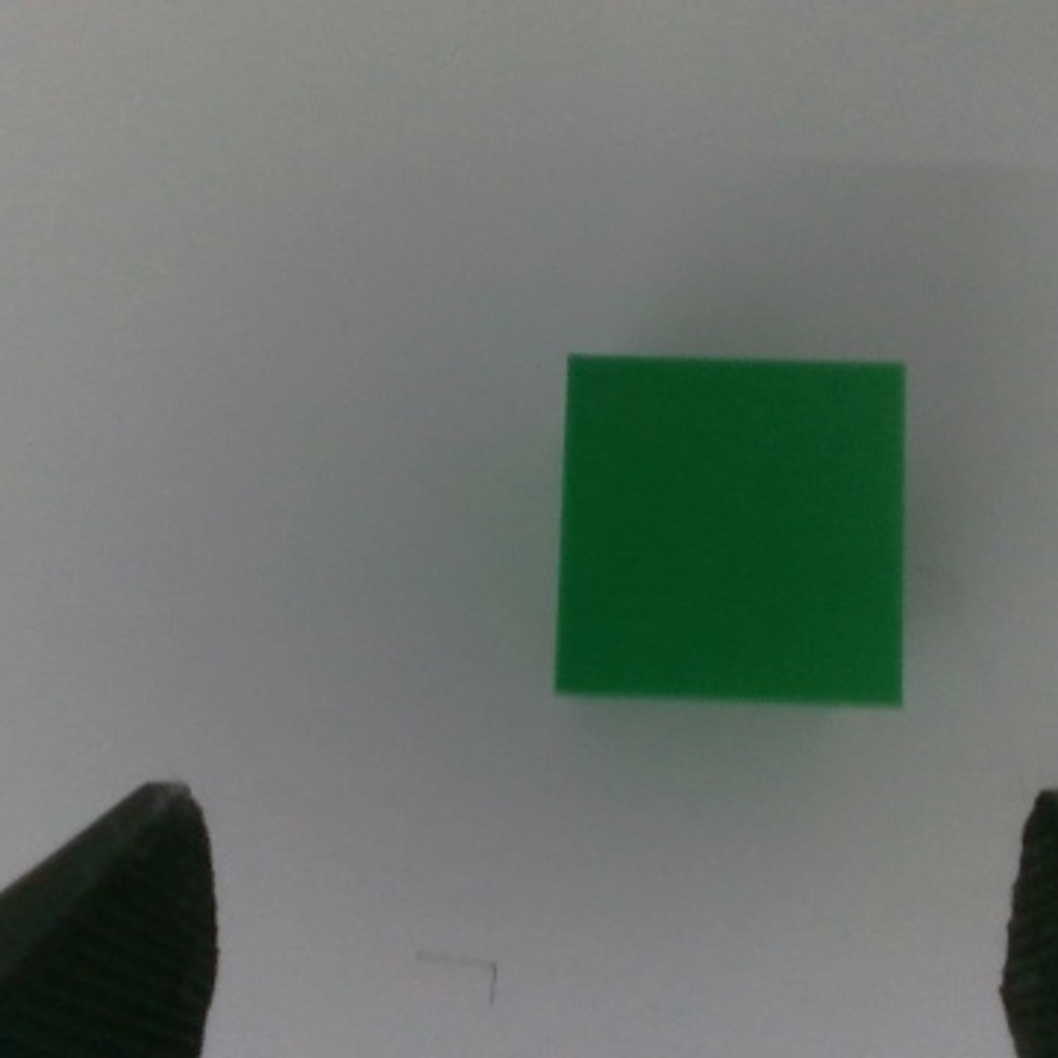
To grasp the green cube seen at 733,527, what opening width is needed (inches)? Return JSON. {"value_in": 1.9}
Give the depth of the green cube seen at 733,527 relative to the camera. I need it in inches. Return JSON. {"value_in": 7.4}
